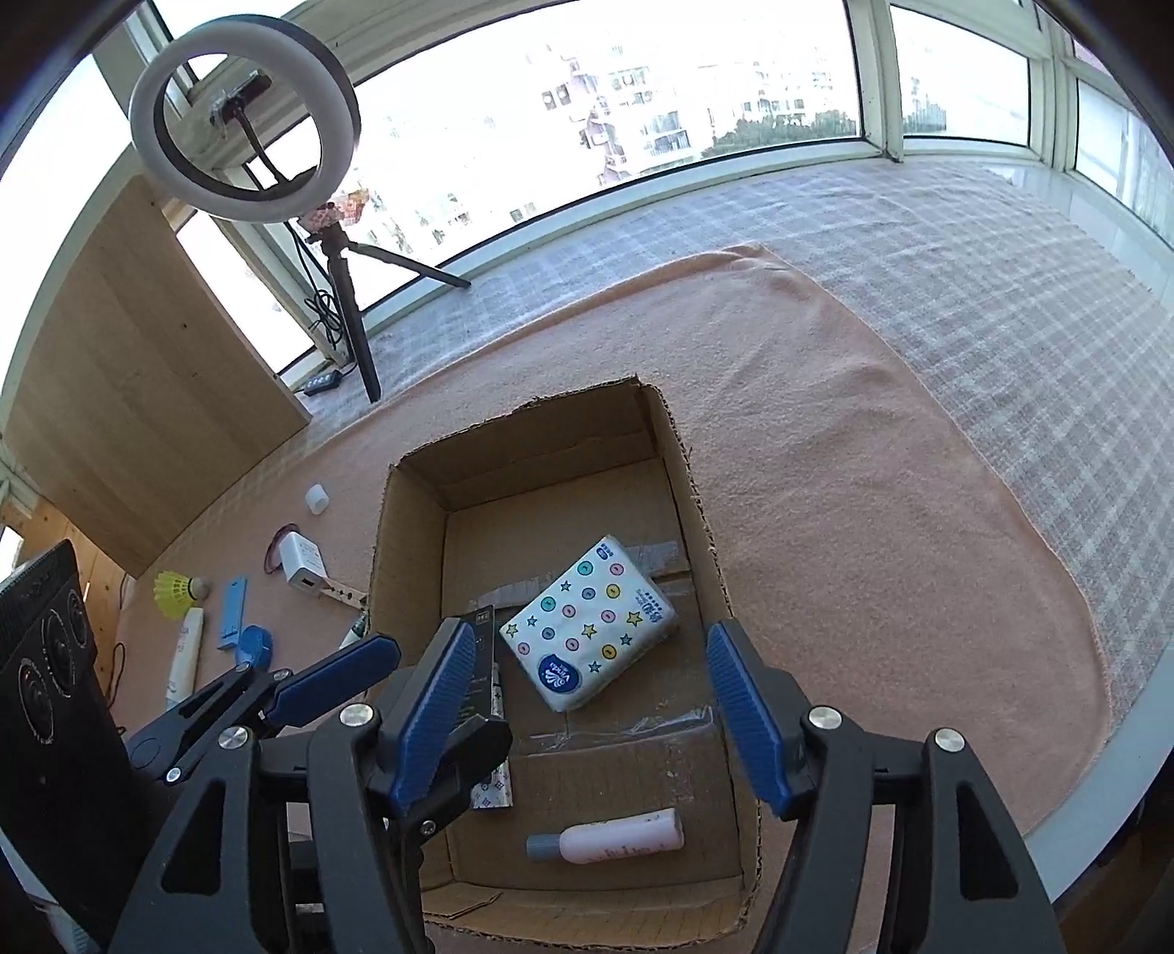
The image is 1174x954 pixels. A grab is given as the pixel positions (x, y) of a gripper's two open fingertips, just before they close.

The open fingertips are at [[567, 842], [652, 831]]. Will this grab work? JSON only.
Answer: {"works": false, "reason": "too_narrow"}

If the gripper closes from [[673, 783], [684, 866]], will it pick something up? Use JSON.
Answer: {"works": true}

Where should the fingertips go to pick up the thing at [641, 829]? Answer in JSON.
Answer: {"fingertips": [[599, 798], [618, 875]]}

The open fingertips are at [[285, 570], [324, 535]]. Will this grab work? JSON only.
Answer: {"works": true}

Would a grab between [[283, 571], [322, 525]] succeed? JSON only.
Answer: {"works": true}

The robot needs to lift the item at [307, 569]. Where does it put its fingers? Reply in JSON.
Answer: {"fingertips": [[287, 587], [327, 541]]}

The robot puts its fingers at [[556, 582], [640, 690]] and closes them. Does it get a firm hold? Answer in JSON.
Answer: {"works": true}

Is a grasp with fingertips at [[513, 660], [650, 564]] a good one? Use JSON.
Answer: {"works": true}

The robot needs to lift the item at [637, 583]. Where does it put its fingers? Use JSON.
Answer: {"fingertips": [[542, 580], [637, 709]]}

